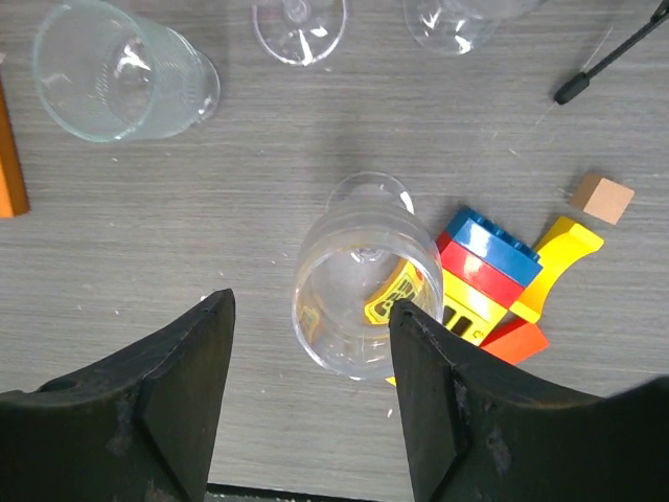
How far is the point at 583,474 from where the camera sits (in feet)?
0.157

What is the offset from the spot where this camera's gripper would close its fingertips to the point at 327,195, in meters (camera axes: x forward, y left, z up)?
(0.194, -0.003, 0.060)

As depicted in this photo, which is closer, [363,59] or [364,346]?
[364,346]

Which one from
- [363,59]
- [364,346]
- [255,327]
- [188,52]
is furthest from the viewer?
[255,327]

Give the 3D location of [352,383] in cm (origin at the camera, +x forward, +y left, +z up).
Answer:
(38.5, -1.5, -11.3)

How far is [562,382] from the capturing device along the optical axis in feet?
1.214

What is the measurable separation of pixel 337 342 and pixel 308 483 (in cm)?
29.3

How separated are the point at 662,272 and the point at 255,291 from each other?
0.309 metres

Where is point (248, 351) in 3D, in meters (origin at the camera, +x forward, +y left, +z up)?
(0.385, 0.074, -0.087)

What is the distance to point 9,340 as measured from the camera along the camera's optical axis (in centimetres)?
40.2

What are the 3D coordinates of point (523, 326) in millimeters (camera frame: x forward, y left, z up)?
(346, -142, -57)

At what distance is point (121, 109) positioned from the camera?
287 millimetres

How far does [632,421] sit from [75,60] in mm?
287

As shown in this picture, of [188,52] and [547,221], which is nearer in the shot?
[188,52]

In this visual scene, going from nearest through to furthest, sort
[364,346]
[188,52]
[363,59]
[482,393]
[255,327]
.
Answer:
[482,393], [364,346], [188,52], [363,59], [255,327]

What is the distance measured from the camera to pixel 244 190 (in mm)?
347

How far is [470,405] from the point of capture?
72mm

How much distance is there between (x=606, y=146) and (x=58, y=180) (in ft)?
1.362

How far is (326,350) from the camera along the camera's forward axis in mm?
185

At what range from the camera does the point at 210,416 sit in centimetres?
11.8

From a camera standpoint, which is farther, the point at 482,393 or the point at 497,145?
the point at 497,145

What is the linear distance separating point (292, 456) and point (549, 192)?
31.1 cm

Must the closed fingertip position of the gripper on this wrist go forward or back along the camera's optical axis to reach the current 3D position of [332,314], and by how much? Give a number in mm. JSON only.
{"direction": "forward", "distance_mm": 39}

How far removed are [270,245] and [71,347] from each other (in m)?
0.213

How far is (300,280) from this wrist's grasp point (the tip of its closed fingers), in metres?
0.028

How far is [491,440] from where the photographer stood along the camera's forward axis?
0.063m

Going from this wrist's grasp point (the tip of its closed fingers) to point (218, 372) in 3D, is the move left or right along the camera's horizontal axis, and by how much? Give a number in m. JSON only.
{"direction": "left", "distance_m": 0.025}
